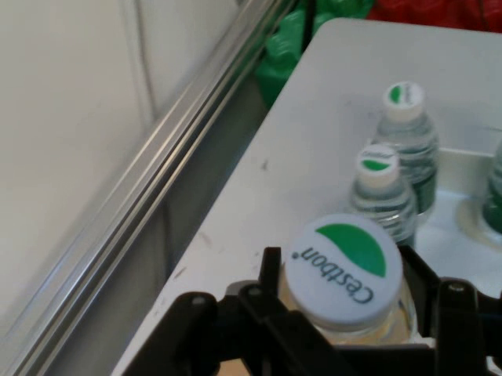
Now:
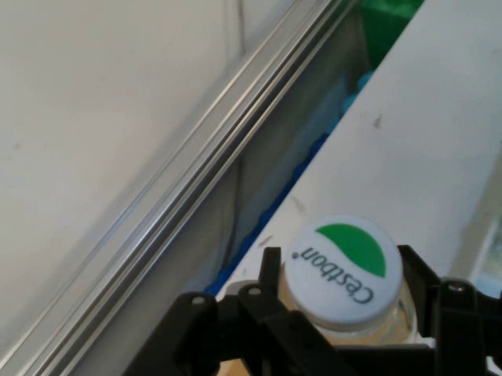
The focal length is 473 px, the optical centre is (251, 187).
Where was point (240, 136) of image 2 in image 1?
[159, 188]
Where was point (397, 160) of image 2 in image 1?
[281, 193]
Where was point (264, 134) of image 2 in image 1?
[184, 185]
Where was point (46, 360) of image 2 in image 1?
out of view
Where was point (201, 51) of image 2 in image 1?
[118, 119]
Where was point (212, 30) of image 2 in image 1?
[126, 101]
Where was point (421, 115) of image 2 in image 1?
[298, 157]
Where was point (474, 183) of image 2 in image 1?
[338, 205]
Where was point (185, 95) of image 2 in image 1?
[106, 158]
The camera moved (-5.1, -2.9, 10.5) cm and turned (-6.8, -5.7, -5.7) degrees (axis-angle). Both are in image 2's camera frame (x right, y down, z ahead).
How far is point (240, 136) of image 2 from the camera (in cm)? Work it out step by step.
Match in image 1: (159, 188)
Lens distortion: small
Corrected for the turn = (159, 188) rotated by (6.8, 5.7, 5.7) degrees = (210, 125)
Disparity in x = 210 - 240 = -30 px
Pixels from centre = 210 - 251 = -41 px
Depth = (focal length * move right - pixels from centre * move ahead) / disparity = (473 * (-5.1) - (-41) * 10.5) / (-30) = (-2412.3 - (-430.5)) / (-30) = -1981.8 / (-30) = 66.1 cm
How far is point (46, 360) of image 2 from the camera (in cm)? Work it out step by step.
Match in image 1: out of view, so can't triangulate
Depth by eye: about 55.3 cm
